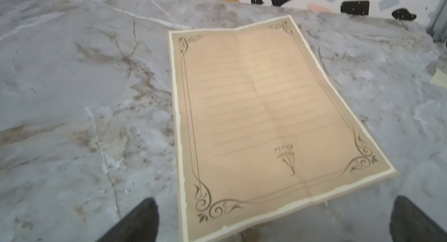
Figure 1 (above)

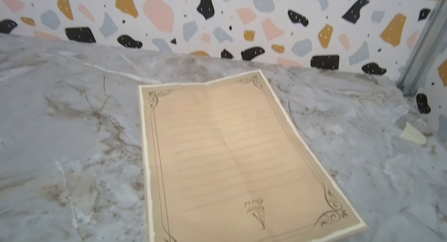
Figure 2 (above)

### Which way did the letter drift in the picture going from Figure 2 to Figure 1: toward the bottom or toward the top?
toward the top

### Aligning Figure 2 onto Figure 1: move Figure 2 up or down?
up

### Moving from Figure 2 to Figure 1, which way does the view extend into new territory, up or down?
down

